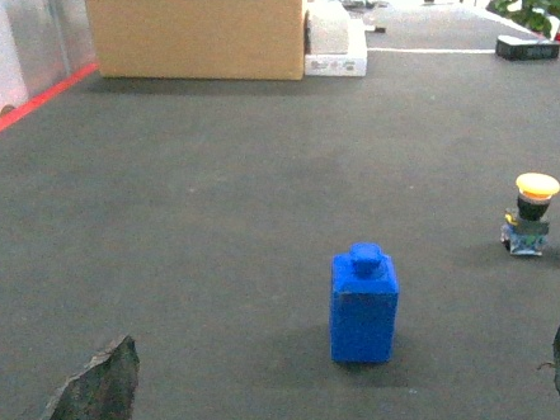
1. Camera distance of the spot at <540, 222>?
It's 497 millimeters away.
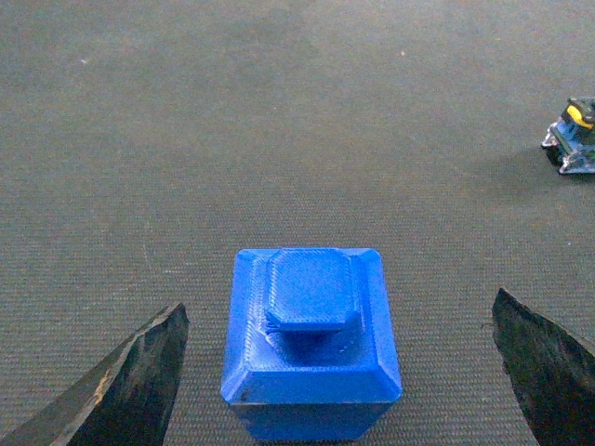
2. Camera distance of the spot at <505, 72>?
It's 327 millimeters away.
